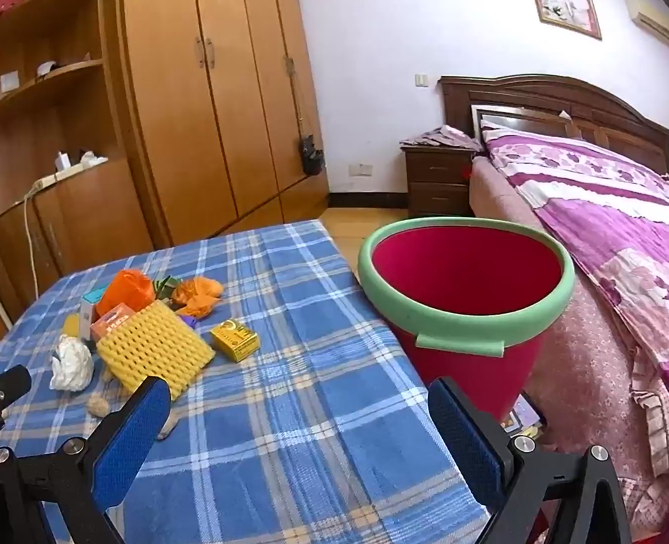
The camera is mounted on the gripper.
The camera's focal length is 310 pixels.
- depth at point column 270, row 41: 137.6 centimetres
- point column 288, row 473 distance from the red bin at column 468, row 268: 37.9 centimetres
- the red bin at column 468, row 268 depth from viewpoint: 43.1 centimetres
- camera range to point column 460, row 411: 8.4 centimetres
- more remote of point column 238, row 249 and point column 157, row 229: point column 157, row 229
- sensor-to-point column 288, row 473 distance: 15.5 centimetres
